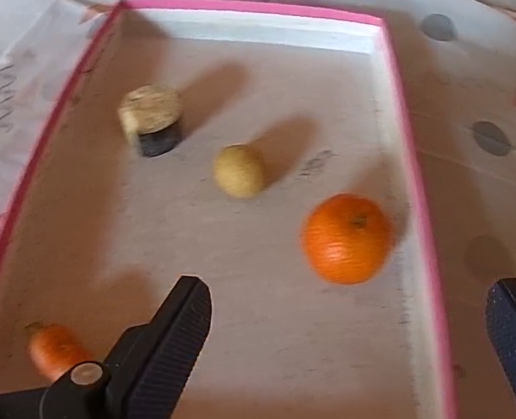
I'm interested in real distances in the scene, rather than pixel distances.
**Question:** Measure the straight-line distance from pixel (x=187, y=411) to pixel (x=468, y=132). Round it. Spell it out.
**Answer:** twenty-three centimetres

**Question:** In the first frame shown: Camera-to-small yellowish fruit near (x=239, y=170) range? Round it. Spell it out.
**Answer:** twenty-one centimetres

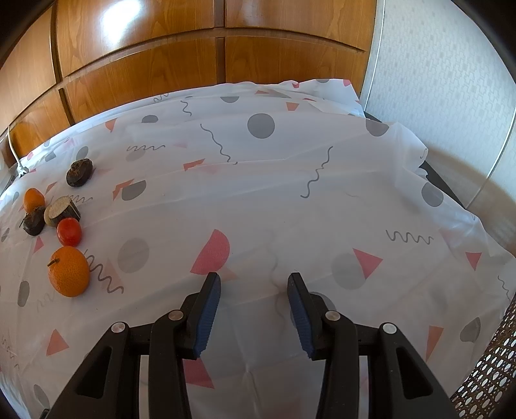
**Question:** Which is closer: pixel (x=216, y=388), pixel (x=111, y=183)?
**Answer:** pixel (x=216, y=388)

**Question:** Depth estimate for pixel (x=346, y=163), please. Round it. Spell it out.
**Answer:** twenty centimetres

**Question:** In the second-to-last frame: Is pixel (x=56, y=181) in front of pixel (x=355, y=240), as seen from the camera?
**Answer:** no

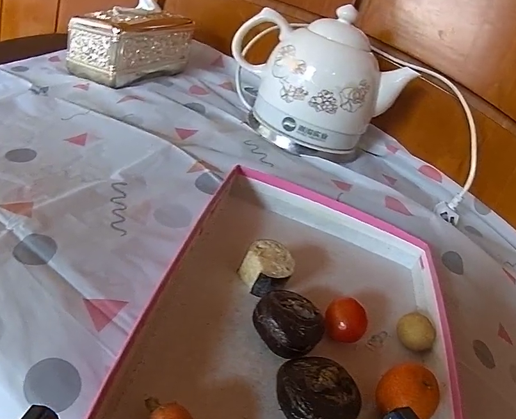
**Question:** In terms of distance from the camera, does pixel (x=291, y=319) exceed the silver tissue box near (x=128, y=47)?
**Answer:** no

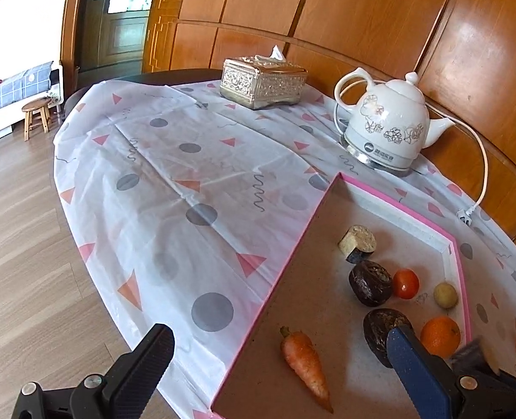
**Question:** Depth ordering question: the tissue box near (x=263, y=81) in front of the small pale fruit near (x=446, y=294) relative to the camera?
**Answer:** no

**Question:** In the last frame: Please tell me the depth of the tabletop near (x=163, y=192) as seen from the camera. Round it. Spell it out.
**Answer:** twenty-six centimetres

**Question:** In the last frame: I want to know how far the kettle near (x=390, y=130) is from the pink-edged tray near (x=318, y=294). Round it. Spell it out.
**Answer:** thirty-two centimetres

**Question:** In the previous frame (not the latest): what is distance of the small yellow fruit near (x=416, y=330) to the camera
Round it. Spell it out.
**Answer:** twenty-five centimetres

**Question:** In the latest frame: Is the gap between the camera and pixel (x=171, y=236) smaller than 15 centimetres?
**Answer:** no

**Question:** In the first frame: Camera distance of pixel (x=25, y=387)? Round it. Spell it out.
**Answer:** seventeen centimetres

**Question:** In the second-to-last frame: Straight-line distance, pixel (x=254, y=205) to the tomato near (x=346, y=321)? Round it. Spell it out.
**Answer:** fourteen centimetres

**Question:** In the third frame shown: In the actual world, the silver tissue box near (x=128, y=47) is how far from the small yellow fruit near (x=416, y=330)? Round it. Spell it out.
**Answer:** forty-eight centimetres

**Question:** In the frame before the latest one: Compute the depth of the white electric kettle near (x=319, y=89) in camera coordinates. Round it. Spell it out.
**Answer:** forty-three centimetres

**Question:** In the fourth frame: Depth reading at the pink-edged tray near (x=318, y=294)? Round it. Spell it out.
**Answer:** twenty centimetres

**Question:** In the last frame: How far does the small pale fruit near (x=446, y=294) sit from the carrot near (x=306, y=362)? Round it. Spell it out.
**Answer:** eighteen centimetres

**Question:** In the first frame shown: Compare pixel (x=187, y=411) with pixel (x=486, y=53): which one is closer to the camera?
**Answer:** pixel (x=187, y=411)

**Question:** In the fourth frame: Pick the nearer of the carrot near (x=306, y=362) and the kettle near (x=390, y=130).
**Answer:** the carrot

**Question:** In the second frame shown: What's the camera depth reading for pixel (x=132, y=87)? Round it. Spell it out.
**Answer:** twenty-nine centimetres

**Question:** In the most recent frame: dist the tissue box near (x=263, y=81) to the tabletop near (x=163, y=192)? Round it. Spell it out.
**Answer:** thirty-four centimetres

